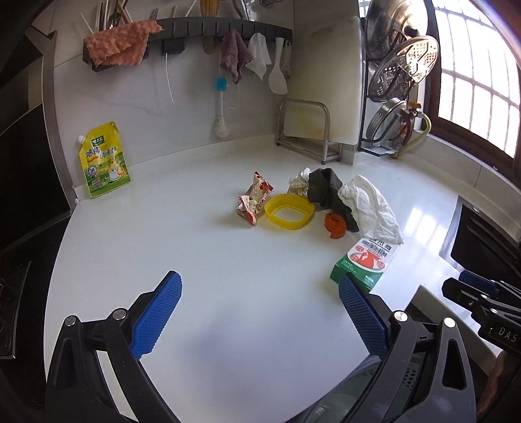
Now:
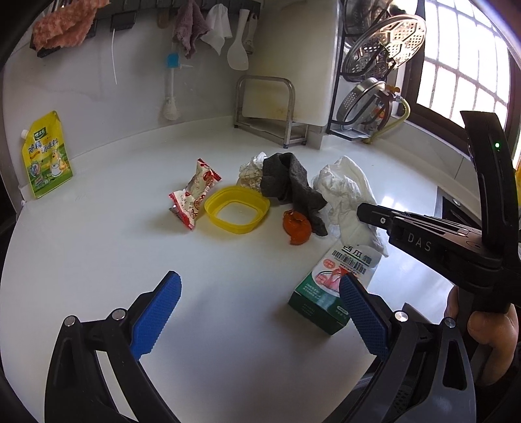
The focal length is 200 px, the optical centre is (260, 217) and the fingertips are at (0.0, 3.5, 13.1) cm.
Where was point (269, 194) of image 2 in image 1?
[314, 200]
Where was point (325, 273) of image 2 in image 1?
[357, 254]
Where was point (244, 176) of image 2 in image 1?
[294, 186]
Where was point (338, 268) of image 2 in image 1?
[366, 252]
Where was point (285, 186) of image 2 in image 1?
[326, 194]
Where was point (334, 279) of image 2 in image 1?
[363, 259]
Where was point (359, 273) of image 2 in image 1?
[382, 256]
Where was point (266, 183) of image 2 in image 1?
[311, 191]
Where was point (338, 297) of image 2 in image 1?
[366, 270]
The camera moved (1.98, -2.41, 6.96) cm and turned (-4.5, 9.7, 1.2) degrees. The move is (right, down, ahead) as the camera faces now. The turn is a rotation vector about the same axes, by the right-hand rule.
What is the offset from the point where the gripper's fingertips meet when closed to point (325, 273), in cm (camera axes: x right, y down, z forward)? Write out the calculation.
Same point in image 1: (357, 254)
Lens distortion: large, but it has little effect on this depth
Without the rotation = (357, 254) rotated by (4.5, -9.7, -1.2) degrees = (318, 235)
Shift in y = 235 − 273 = -38 px
Pixels from centre = 235 − 217 = 18 px
Depth = (focal length × move down − pixels from centre × move ahead) / shift = (200 × (-2.41) − 18 × 6.96) / (-38) = (-482 − 125.28) / (-38) = -607.28 / (-38) = 16.0 cm
Right of the camera ≈ 5.6 cm
Down from the camera ≈ 4.8 cm
Offset = (right, down, depth) − fingertips = (5.6, 4.8, 16.0) − (0.0, 3.5, 13.1) = (5.6, 1.3, 2.9) cm
If I closed now, would that point be between the fingertips? no
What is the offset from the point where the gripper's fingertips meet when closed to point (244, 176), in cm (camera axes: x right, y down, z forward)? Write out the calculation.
Same point in image 1: (294, 186)
Lens distortion: small
Without the rotation = (294, 186) rotated by (4.5, -9.7, -1.2) degrees = (259, 170)
Shift in x = 259 − 244 = 15 px
Pixels from centre = 259 − 260 = -1 px
Depth = (focal length × move right − pixels from centre × move ahead) / shift = (200 × 1.98 − (-1) × 6.96) / 15 = (396 − (-6.96)) / 15 = 402.96 / 15 = 26.9 cm
Right of the camera = (x − centre x) × depth / focal length = (244 − 260) × 26.9 / 200 = -2.2 cm
Down from the camera = (y − centre y) × depth / focal length = (176 − 217) × 26.9 / 200 = -5.5 cm
Offset = (right, down, depth) − fingertips = (-2.2, -5.5, 26.9) − (0.0, 3.5, 13.1) = (-2.2, -9.0, 13.8) cm
If I closed now, would that point be between the fingertips? no
